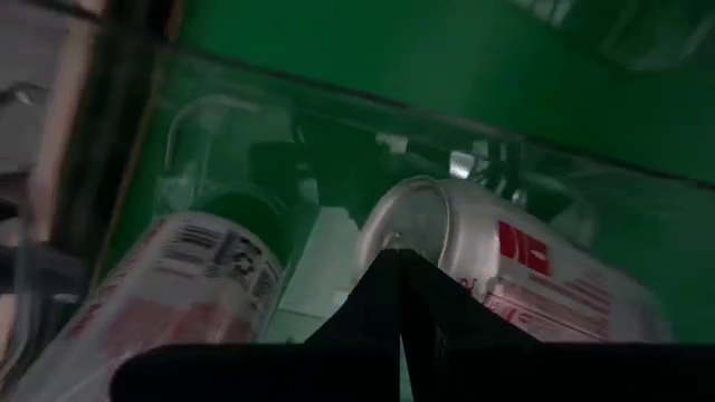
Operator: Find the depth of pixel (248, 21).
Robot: Close to 0.168 m.
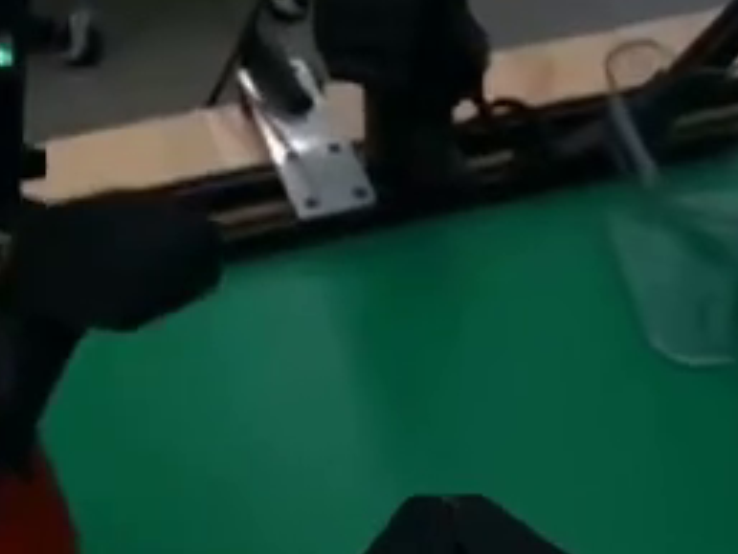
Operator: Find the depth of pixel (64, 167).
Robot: Close to 0.656 m.
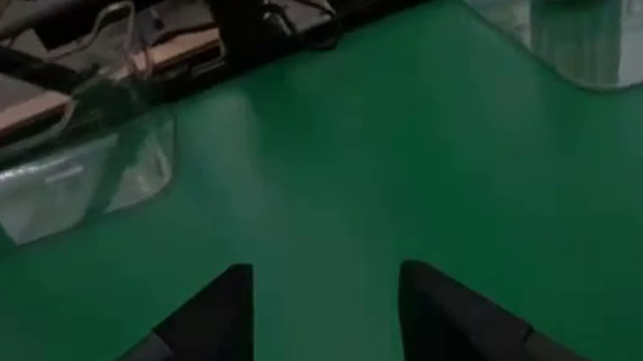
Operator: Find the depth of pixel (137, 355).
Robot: Close to 0.065 m.
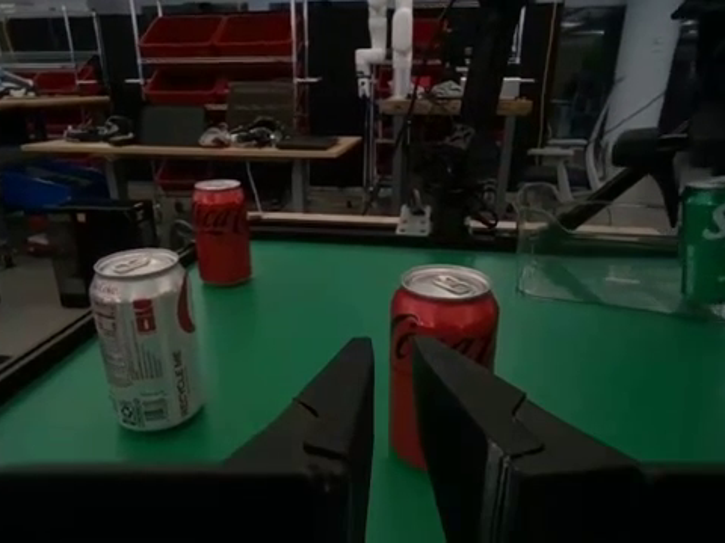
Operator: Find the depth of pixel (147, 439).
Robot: Close to 0.345 m.
